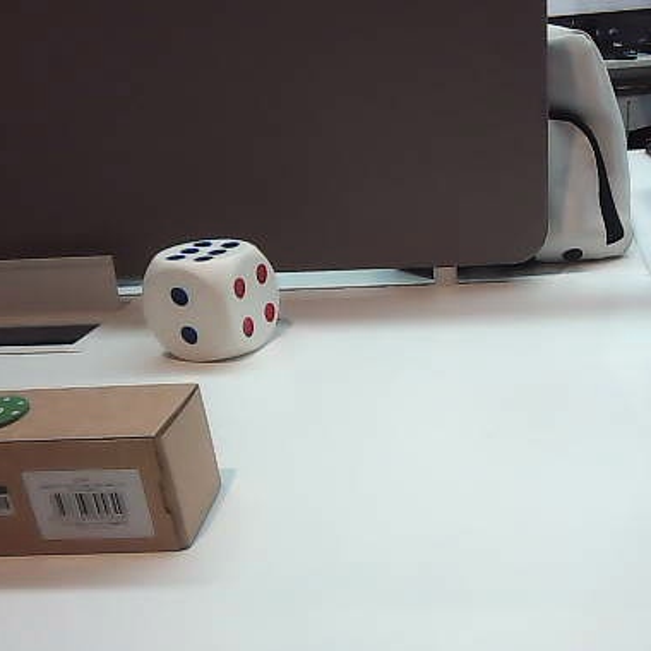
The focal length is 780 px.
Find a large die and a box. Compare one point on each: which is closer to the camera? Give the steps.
Large die: at (209, 290), depth ≈ 60.6 cm
Box: at (107, 470), depth ≈ 38.8 cm
Comparison: 38.8 < 60.6
Answer: box
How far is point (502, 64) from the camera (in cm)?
67.1
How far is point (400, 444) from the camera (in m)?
0.493
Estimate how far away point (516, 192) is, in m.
0.725
